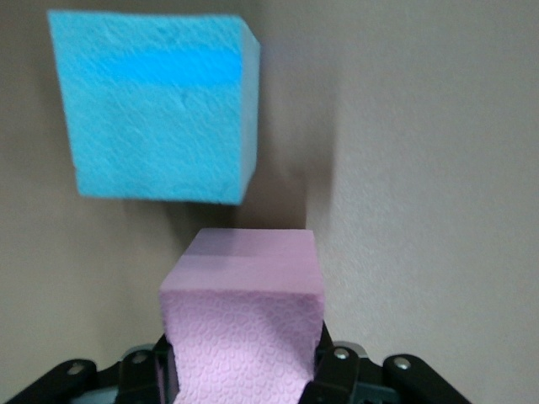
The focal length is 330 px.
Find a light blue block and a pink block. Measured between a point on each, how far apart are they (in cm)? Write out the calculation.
Light blue block: at (160, 88), depth ≈ 10.5 cm
Pink block: at (242, 295), depth ≈ 11.0 cm
Offset in the image plane ≈ 7.3 cm
Depth offset = 11.0 - 10.5 = 0.5 cm
Straight-line distance = √(offset in the image plane² + depth offset²) = √(7.3² + 0.5²) = 7.3 cm
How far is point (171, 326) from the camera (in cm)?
11.5
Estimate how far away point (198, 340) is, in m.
0.116
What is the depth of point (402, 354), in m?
0.111
